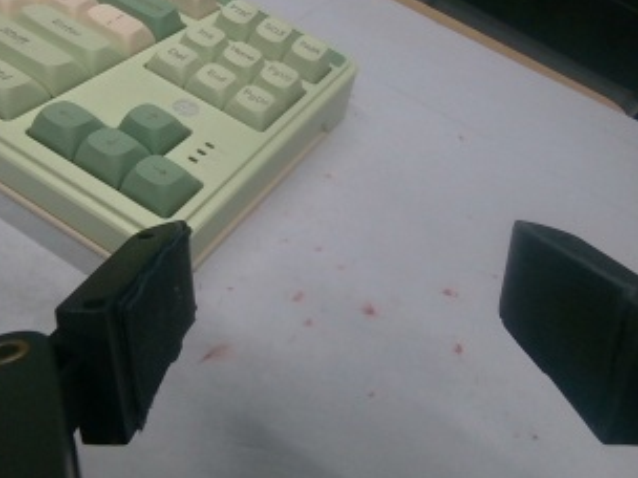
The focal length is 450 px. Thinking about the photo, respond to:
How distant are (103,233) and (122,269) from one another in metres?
0.072

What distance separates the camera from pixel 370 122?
255mm

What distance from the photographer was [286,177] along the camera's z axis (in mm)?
202

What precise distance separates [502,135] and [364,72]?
3.88 inches

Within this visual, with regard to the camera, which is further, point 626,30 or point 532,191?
point 626,30

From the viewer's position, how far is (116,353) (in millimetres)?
65

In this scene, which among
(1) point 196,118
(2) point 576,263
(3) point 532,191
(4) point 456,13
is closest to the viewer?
(2) point 576,263

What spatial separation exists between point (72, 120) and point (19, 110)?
0.071 feet

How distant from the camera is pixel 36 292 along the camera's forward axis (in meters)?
0.134

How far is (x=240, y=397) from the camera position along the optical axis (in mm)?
133

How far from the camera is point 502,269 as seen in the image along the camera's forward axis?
210mm

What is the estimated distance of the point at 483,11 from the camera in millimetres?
1471

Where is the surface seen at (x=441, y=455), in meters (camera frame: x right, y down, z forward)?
(0.038, 0.068, 0.142)

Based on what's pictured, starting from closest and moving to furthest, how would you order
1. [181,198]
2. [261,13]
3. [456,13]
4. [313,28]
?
[181,198], [261,13], [313,28], [456,13]

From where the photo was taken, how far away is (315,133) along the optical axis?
213mm

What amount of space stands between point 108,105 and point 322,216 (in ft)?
0.305

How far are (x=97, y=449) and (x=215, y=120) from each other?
0.383ft

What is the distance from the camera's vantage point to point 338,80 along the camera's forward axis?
21.4 centimetres

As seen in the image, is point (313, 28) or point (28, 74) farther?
point (313, 28)

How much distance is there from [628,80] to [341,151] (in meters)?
1.540

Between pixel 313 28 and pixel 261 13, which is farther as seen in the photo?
pixel 313 28

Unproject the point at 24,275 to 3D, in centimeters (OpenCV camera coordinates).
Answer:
(-9.0, 1.1, 13.5)

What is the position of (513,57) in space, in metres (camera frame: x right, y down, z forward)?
(0.192, -0.180, 0.450)
